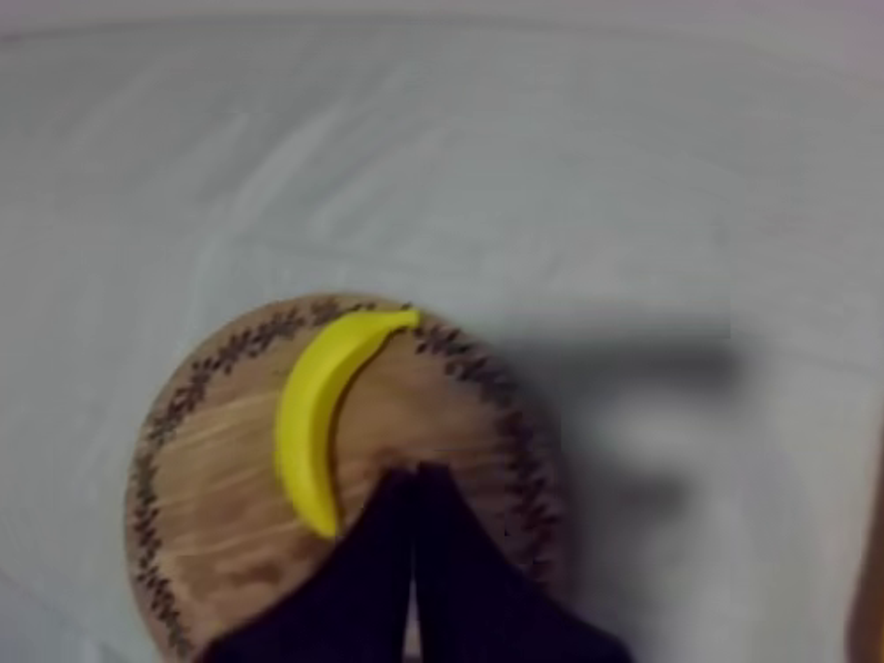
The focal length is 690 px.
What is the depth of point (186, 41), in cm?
56.1
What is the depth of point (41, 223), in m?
0.552
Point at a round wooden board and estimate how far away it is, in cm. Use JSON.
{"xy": [224, 551], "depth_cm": 42.5}
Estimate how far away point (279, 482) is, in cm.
42.8
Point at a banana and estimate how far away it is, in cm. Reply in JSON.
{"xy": [352, 339], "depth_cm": 40.5}
